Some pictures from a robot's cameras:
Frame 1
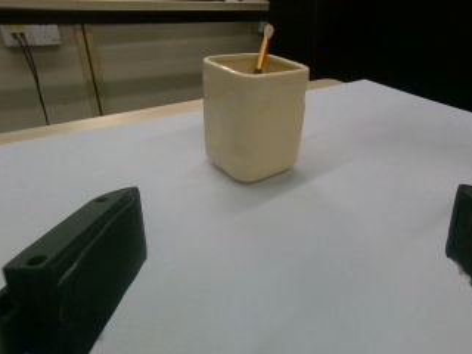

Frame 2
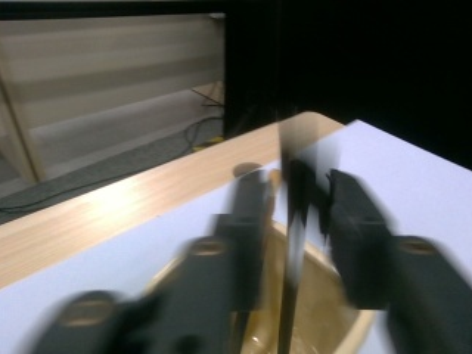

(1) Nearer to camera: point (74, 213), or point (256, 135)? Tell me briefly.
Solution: Depth-wise, of point (74, 213) and point (256, 135), the nearer is point (74, 213).
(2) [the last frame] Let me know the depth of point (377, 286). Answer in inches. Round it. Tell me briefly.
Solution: The camera is separated from point (377, 286) by 3 in.
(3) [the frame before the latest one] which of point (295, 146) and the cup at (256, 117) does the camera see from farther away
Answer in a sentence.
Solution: Of the pair point (295, 146) and the cup at (256, 117), the one farther out is point (295, 146).
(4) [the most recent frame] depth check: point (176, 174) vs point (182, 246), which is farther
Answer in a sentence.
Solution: Of point (176, 174) and point (182, 246), the camera is farther from point (176, 174).
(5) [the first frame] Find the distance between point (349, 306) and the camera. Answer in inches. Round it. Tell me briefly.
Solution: The image puts point (349, 306) at a depth of 8 in.
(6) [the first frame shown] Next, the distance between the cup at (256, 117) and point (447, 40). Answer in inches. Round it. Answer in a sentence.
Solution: The distance from the cup at (256, 117) to point (447, 40) is 41 in.
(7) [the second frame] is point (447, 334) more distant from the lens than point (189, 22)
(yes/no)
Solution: no
